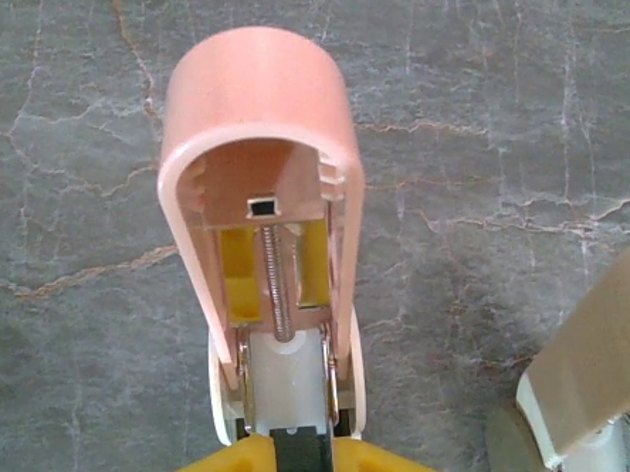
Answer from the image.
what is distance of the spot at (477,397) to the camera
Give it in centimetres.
12.1
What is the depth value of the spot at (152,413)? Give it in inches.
4.7
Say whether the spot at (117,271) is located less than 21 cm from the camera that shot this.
Yes.
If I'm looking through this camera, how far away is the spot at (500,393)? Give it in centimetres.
12.1
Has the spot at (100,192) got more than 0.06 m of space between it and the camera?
Yes.
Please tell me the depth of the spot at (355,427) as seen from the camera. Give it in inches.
4.0
